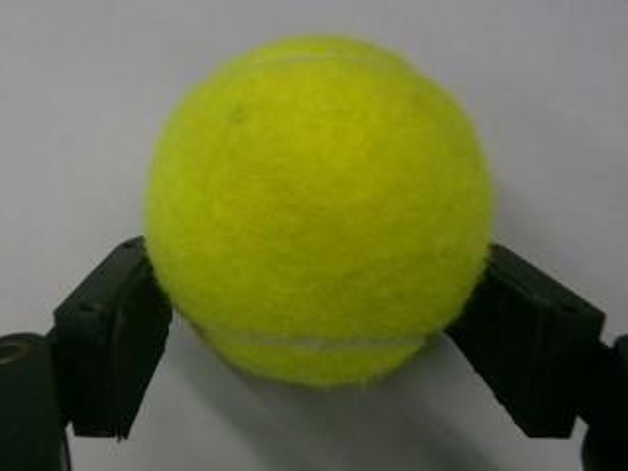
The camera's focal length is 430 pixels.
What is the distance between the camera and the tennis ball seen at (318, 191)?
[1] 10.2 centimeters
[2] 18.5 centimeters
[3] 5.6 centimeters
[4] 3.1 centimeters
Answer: 3
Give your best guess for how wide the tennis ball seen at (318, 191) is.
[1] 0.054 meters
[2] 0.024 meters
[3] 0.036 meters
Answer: 1
